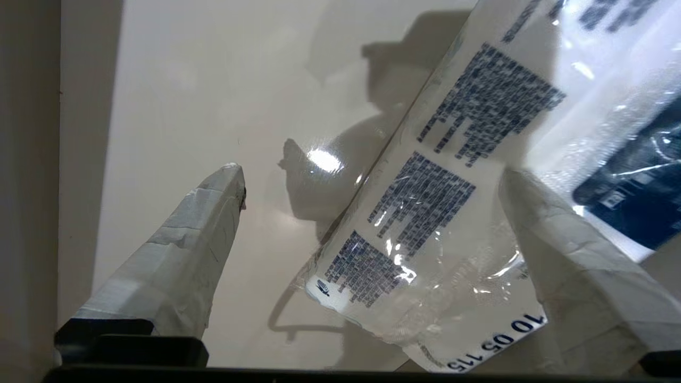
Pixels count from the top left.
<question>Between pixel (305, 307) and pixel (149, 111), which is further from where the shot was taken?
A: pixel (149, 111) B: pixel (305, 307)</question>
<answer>B: pixel (305, 307)</answer>
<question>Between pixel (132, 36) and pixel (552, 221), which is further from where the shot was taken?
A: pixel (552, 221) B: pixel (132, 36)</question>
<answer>B: pixel (132, 36)</answer>
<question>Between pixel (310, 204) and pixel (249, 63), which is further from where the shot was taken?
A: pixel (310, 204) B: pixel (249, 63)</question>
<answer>A: pixel (310, 204)</answer>
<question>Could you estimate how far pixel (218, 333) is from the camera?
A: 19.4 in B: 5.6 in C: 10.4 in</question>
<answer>C: 10.4 in</answer>
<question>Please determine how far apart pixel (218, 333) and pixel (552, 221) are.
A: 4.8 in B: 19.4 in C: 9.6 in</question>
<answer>C: 9.6 in</answer>
